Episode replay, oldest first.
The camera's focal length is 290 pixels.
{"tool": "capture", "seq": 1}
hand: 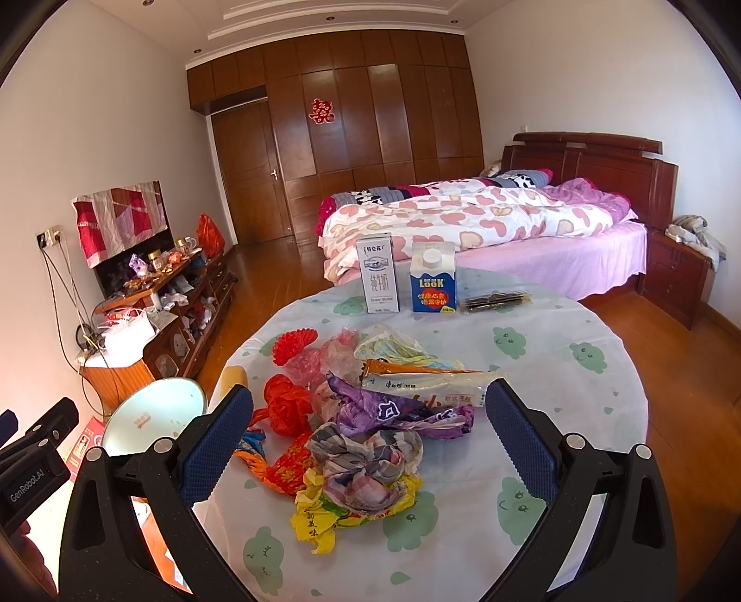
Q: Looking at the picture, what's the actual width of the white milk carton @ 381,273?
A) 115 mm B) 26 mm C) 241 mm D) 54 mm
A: D
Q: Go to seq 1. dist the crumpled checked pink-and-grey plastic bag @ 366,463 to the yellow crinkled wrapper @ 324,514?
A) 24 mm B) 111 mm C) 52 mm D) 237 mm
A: C
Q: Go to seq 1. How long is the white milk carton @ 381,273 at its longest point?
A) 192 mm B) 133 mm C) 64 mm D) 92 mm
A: B
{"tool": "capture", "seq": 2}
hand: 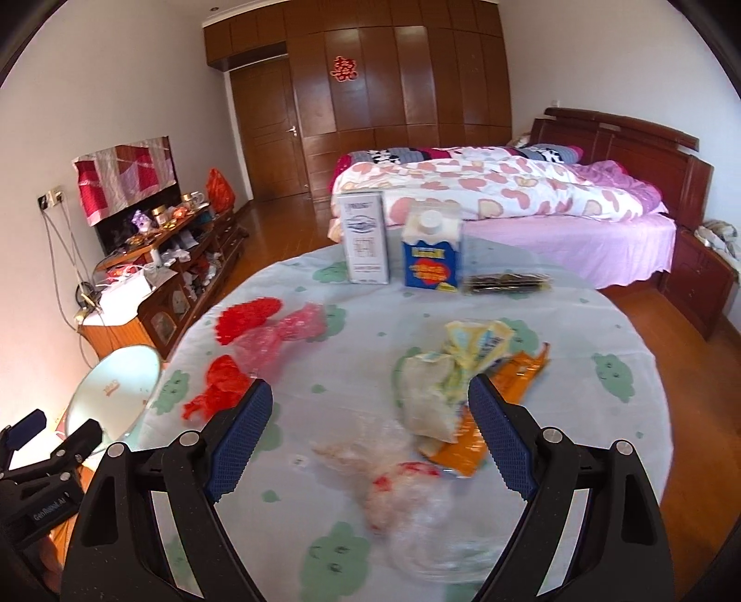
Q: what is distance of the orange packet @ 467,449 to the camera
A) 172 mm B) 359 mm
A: A
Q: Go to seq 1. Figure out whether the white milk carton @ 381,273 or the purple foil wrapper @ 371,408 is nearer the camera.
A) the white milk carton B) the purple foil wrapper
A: B
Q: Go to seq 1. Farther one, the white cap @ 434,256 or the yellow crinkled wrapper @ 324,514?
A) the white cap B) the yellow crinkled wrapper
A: A
